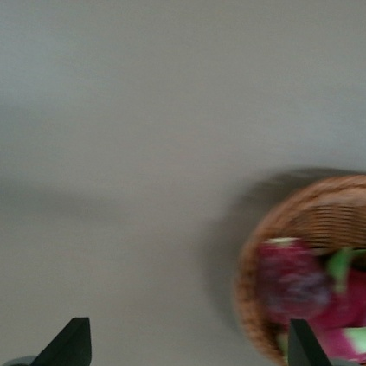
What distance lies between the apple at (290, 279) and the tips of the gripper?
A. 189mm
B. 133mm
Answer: A.
